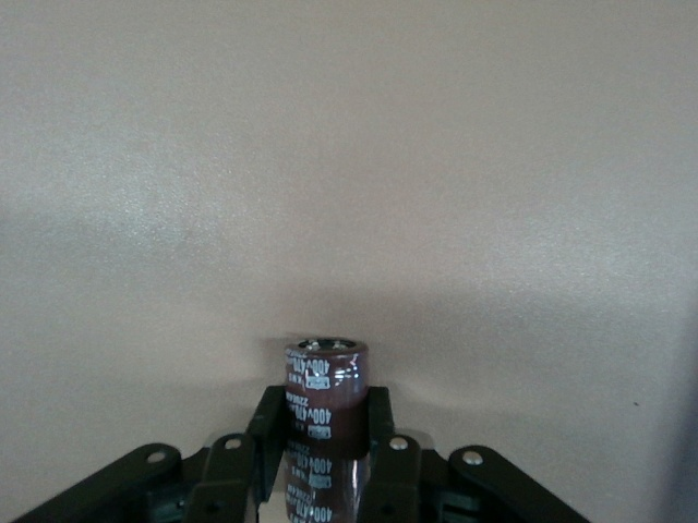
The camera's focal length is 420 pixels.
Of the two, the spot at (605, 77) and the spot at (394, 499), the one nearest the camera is the spot at (394, 499).
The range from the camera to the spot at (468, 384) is 17 cm.
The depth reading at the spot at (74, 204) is 16 cm.
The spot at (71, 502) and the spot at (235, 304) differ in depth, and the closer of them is the spot at (71, 502).
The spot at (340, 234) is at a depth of 17 cm.
